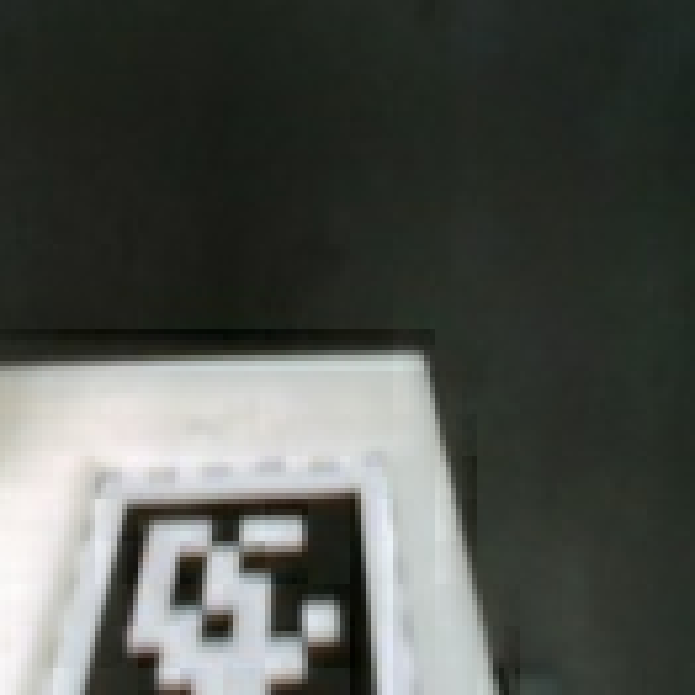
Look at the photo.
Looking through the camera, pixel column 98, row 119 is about 5.3 inches away.
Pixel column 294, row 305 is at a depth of 5.7 inches.
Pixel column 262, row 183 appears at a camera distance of 5.5 inches.
